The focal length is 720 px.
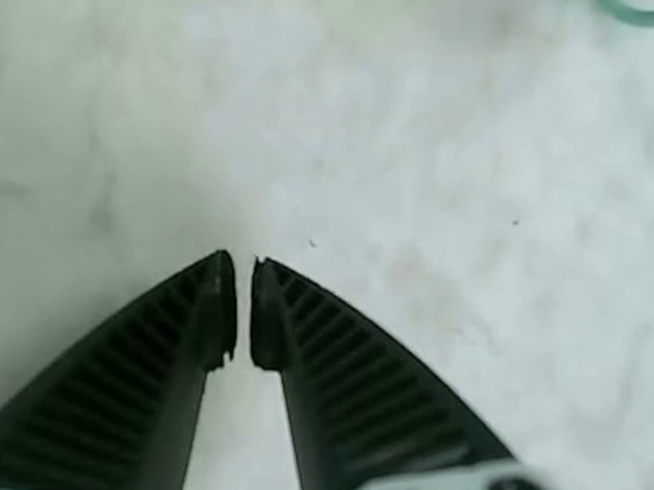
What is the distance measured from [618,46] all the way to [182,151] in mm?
103

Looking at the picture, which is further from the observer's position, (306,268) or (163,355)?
(306,268)

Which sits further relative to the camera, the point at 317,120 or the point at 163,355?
the point at 317,120

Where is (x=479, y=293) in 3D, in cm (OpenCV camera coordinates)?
(3.4, 1.1, 16.5)

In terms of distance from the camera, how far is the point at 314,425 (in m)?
0.098

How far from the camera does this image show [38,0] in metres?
0.145

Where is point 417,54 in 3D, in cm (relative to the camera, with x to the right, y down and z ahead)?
(2.0, -4.3, 16.0)

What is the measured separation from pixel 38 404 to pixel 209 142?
7.0 cm

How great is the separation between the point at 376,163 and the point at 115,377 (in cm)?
7.9

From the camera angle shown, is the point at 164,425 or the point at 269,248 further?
the point at 269,248

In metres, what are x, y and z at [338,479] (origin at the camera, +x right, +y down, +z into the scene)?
(0.001, 0.028, 0.089)

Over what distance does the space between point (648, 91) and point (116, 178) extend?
123 millimetres

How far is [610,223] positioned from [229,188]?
0.089 metres

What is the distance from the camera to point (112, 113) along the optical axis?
0.487 ft

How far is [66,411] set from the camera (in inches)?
3.74

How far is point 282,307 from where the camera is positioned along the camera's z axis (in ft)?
0.393

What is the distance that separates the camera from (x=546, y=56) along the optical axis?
0.164 meters

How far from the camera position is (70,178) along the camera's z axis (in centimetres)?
14.7

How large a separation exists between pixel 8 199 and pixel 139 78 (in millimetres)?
37

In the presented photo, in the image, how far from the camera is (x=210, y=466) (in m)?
0.153

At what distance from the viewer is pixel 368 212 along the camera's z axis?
0.159 m
